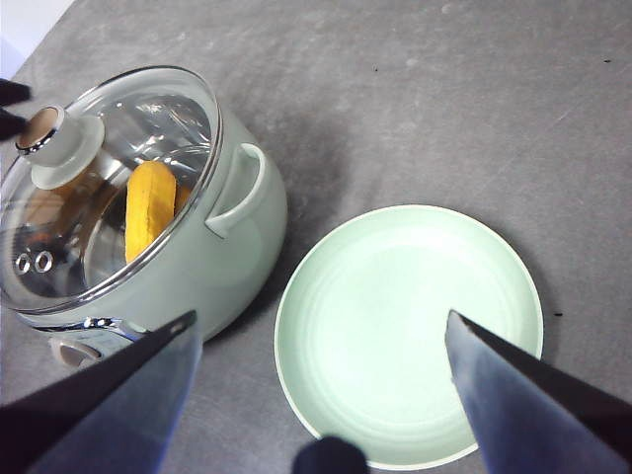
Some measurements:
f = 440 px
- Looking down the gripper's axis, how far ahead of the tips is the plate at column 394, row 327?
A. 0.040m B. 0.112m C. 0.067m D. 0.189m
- D
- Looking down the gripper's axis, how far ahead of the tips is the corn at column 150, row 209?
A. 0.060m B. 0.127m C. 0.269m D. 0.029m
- C
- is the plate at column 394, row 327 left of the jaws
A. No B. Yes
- A
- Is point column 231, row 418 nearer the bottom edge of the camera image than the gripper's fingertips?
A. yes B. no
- A
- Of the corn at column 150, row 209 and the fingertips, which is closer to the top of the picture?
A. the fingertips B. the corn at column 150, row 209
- B
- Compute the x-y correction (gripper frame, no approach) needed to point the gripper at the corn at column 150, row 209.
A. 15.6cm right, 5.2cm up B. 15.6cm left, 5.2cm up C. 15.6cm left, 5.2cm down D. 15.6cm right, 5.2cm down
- C
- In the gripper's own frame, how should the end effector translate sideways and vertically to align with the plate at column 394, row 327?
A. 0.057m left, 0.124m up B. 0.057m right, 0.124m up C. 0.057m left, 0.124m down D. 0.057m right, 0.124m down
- D
